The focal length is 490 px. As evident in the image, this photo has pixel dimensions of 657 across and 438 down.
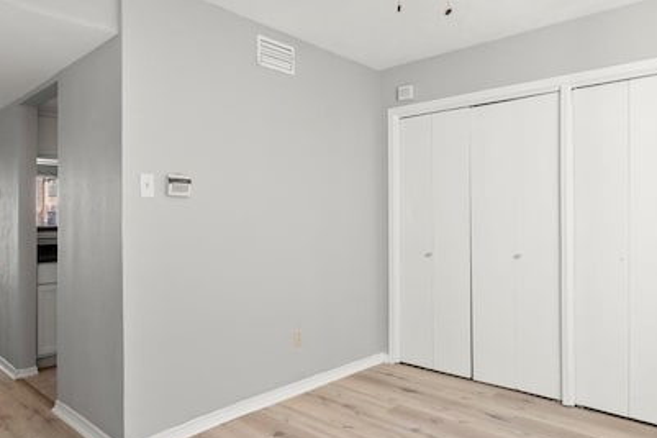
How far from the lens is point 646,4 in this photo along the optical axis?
3.30 metres

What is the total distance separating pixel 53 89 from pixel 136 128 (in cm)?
130

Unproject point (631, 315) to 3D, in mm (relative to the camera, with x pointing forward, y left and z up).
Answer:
(3435, -1943, -622)

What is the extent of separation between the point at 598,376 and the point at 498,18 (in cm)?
251

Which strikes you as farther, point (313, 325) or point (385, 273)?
point (385, 273)

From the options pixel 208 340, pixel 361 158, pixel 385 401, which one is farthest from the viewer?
pixel 361 158

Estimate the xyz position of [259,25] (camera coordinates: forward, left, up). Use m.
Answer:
(3.33, 0.49, 1.35)

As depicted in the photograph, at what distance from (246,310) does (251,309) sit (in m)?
0.04

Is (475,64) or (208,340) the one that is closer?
(208,340)

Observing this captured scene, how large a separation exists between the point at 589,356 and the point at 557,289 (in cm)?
47

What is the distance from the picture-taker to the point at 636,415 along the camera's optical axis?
340cm

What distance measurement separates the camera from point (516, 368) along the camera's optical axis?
3.87 meters

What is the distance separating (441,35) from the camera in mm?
3716

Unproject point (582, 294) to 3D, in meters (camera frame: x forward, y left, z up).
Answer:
(3.60, -1.73, -0.51)

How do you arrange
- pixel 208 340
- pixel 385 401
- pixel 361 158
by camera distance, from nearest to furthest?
1. pixel 208 340
2. pixel 385 401
3. pixel 361 158

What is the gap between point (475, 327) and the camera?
405 centimetres

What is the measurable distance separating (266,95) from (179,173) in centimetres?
93

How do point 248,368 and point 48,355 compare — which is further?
point 48,355

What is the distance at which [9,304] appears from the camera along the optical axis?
12.6 feet

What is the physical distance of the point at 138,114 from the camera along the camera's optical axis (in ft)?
8.54

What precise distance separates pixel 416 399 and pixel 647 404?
141cm

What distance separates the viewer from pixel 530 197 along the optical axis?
3791 mm

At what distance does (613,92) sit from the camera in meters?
3.44
